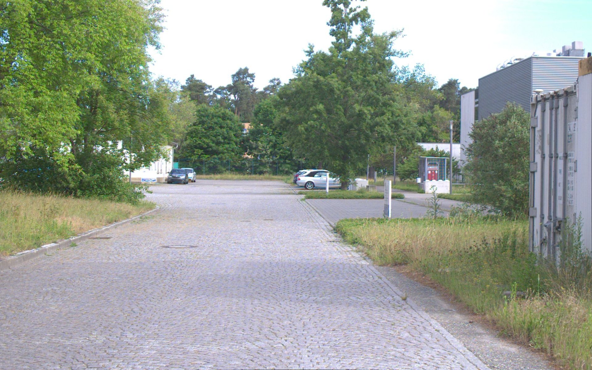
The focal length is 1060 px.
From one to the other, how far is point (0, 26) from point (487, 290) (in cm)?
1899

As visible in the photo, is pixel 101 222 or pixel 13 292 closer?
pixel 13 292

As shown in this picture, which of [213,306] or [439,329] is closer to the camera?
[439,329]

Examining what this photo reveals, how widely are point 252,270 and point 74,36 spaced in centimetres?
1501

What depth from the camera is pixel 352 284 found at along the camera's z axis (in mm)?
13668

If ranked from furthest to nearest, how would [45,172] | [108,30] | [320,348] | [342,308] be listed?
[45,172] > [108,30] > [342,308] > [320,348]

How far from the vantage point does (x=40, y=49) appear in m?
29.8

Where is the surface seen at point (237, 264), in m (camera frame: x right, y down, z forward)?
(-0.88, 1.28, 16.31)

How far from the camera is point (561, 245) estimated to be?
13.9m

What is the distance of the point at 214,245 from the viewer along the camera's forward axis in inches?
823

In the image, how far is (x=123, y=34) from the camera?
2925cm

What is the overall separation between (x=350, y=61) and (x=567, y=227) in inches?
2146

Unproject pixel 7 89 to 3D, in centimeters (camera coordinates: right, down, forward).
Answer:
(-718, -229, 2649)

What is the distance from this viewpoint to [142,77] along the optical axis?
37076 millimetres

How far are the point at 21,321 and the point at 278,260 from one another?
23.1ft

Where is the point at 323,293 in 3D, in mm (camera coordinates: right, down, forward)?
(352, 1337, 12637)

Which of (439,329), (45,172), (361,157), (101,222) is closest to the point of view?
(439,329)

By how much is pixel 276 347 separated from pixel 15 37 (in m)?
20.5

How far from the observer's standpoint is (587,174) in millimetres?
12573

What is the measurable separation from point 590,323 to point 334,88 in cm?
5543

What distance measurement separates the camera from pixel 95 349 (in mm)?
8831

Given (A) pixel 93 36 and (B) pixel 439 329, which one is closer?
(B) pixel 439 329

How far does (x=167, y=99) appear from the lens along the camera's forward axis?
3690 cm
